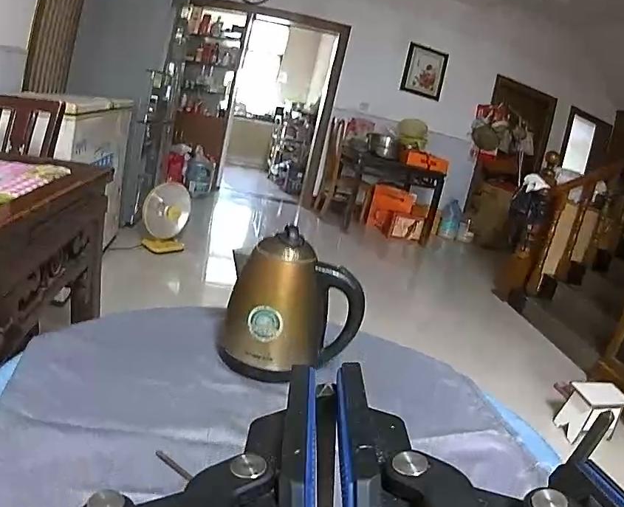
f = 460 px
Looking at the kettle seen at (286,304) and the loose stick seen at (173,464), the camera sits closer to the loose stick.
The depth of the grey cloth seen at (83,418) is 0.5 m.
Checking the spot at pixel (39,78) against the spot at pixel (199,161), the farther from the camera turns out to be the spot at pixel (199,161).
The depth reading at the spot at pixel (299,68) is 4.8 m.
